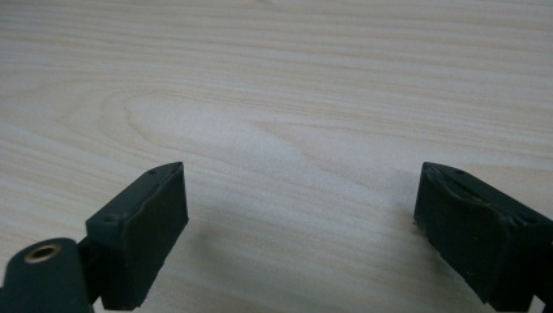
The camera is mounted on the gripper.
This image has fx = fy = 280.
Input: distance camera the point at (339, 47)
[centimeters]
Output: It's roughly 15.1 centimeters from the lens.
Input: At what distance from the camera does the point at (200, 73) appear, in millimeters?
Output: 150 millimeters, roughly.
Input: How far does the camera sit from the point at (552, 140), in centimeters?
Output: I'd estimate 11.4 centimeters.
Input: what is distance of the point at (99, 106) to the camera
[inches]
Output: It's about 5.7 inches away.
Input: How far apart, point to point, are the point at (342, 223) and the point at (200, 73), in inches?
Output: About 4.1 inches.
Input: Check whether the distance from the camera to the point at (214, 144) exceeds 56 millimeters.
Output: Yes
